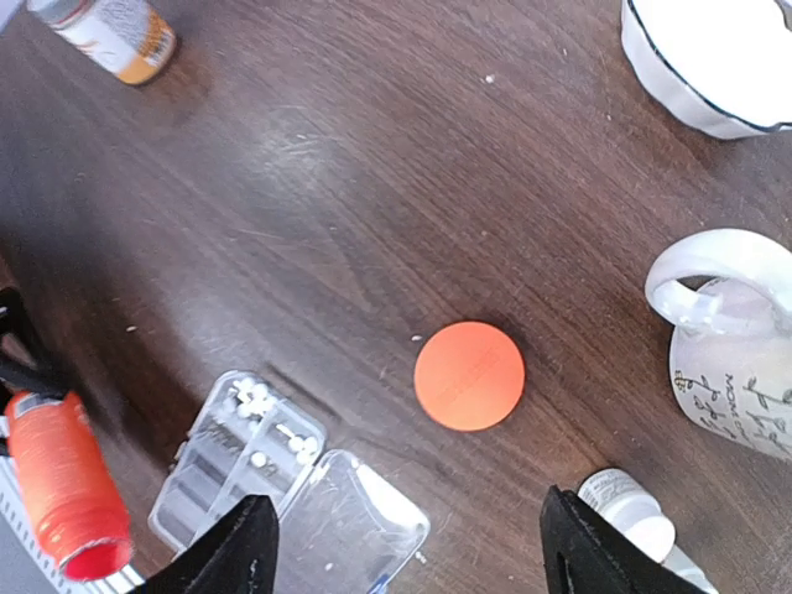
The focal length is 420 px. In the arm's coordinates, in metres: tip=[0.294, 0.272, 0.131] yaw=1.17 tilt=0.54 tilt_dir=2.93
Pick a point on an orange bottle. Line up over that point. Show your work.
Orange bottle: pixel (78, 514)
Going straight down, the gripper lands at: (434, 426)
Gap right in the image ≈ -0.149 m
Gap up in the image ≈ -0.035 m
Image right, in the arm's axes = (cos(yaw), sin(yaw)) = (cos(1.17), sin(1.17)) = (0.390, 0.921)
Image up, in the arm's axes = (-sin(yaw), cos(yaw)) = (-0.921, 0.390)
Move = gap right · image right + gap up · image up = -0.149 · (0.390, 0.921) + (-0.035) · (-0.921, 0.390) = (-0.026, -0.151) m
New position = tip + move = (0.294, 0.272) + (-0.026, -0.151) = (0.268, 0.121) m
Length of the move = √((-0.026)² + (-0.151)²) = 0.153 m
Lined up before moving (within 0.02 m)? 0.153 ≥ 0.02, so no
